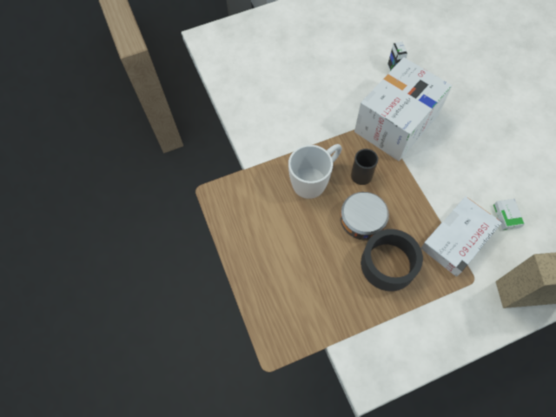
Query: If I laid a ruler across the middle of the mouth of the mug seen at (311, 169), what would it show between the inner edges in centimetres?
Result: 7
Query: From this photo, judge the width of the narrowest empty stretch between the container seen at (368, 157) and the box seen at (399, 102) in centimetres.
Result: 5
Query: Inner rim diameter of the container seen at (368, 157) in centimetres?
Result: 4
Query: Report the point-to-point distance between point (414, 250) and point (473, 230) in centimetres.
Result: 12
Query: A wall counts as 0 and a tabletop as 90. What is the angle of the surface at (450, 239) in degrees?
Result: 90
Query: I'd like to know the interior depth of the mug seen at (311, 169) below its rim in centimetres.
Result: 7
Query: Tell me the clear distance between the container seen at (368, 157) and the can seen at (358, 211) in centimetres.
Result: 3
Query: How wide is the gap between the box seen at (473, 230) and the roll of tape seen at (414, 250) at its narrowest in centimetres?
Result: 2
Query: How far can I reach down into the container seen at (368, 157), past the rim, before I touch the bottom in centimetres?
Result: 6
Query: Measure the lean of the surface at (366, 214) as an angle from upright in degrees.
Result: 90
